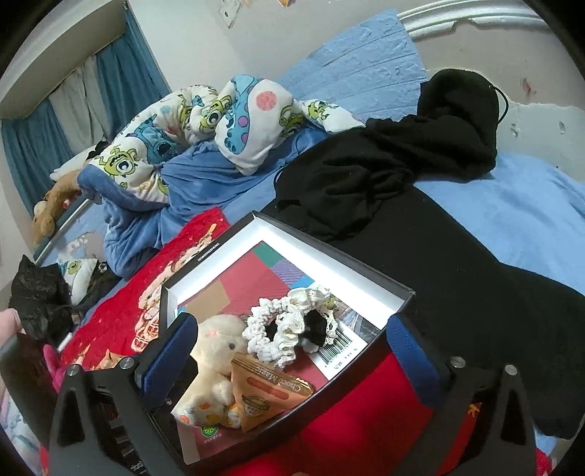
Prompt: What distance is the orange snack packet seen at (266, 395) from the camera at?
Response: approximately 0.123 meters

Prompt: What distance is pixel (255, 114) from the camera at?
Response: approximately 0.693 meters

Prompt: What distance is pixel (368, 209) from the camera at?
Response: approximately 0.267 meters

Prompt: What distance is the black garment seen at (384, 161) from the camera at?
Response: approximately 0.284 meters

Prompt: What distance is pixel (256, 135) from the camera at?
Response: approximately 0.725 meters

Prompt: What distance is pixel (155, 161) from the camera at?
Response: approximately 0.812 meters

